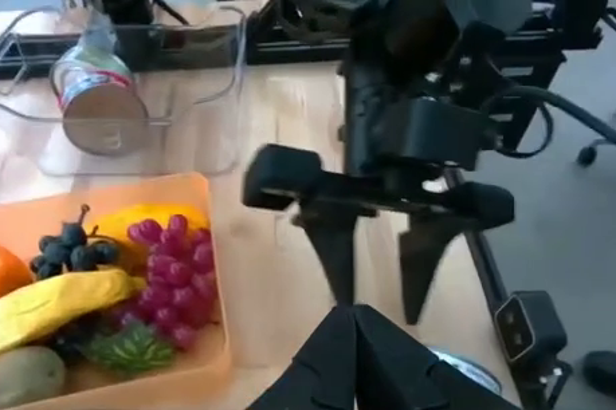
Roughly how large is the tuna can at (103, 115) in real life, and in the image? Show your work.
Actual size: about 12.2 cm
Endpoints: (84, 45), (115, 155)
Size in pixels = sqrt((115 - 84)^2 + (155 - 45)^2) = 114 px
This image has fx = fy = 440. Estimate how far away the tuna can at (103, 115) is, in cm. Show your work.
Depth = focal length * actual size / size in pixels = 440 * 12.2 / 114 = 47.1 cm
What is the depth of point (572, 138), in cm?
175.1
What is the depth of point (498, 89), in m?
0.649
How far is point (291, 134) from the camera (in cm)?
51.7
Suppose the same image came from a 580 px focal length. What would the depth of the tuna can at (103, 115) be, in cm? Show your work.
Depth = focal length * actual size / size in pixels = 580 * 12.2 / 114 = 62.1 cm
